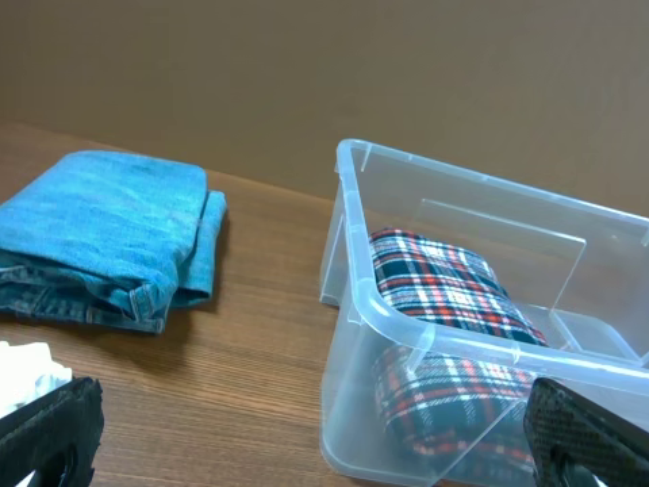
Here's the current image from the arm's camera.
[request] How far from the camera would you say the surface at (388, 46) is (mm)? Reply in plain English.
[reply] Relative to the camera, the surface at (388, 46) sits at a depth of 526 mm.
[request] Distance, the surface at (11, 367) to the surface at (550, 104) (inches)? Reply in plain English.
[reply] The estimated distance from the surface at (550, 104) to the surface at (11, 367) is 24.2 in.
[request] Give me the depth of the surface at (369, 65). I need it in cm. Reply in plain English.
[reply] The depth of the surface at (369, 65) is 53.8 cm.
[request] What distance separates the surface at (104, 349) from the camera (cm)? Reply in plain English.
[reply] The depth of the surface at (104, 349) is 30.7 cm.
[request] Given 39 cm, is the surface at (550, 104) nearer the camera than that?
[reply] no
